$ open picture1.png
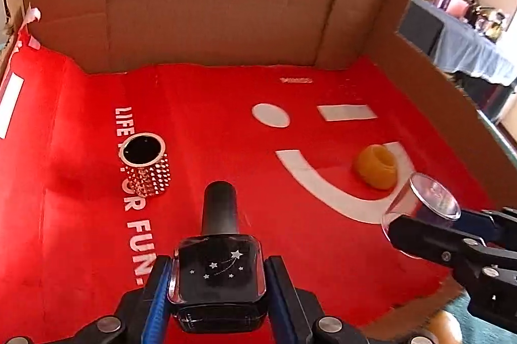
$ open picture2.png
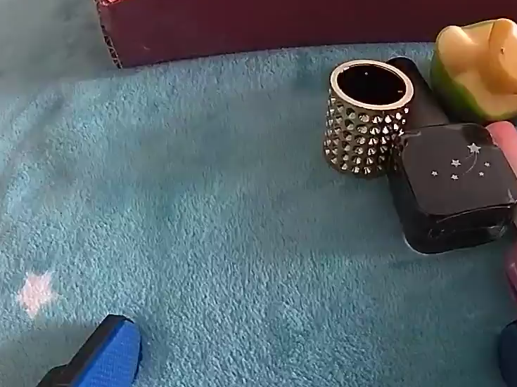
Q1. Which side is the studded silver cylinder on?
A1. right

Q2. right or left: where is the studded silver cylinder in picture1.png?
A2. left

